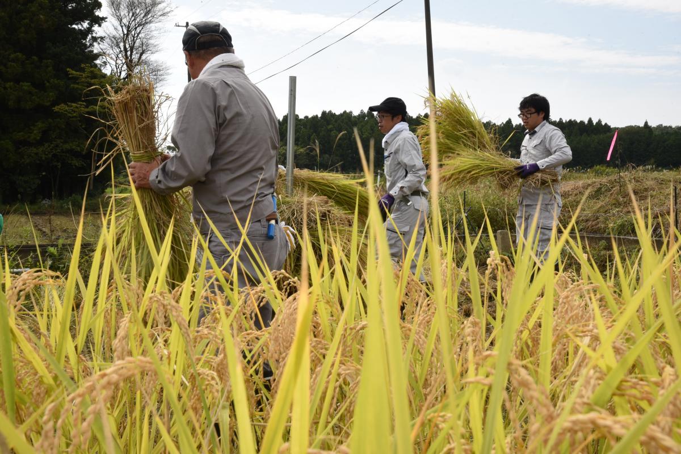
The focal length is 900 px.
The gray work trousers seen at 248,259 lie at roughly 3.3 m from the camera.
From where the picture was taken, the bundle of cut rice seen at 153,205 is about 3.5 m away.
The distance from the camera to the man in gray work jacket seen at 224,156 is 3.4 m.
The distance from the camera to the spot at pixel 184,162 is 3.2 m.
The photo places the black baseball cap seen at 205,31 at a depth of 3.5 m.
